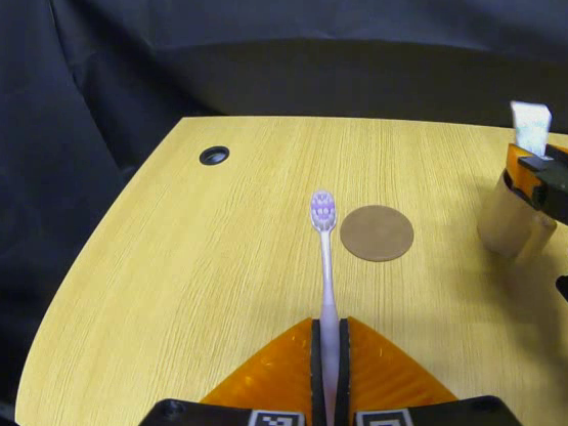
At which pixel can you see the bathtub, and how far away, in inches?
I can't spot any bathtub.

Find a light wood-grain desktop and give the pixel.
<172, 297>

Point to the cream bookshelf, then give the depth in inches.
I can't answer that: there isn't a cream bookshelf in the photo.

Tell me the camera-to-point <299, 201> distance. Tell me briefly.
The distance between the lens and point <299, 201> is 17.9 in.

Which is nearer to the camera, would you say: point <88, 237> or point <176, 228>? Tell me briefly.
Between point <176, 228> and point <88, 237>, the nearer to the camera turns out to be point <176, 228>.

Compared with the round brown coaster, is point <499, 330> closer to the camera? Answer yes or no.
Yes

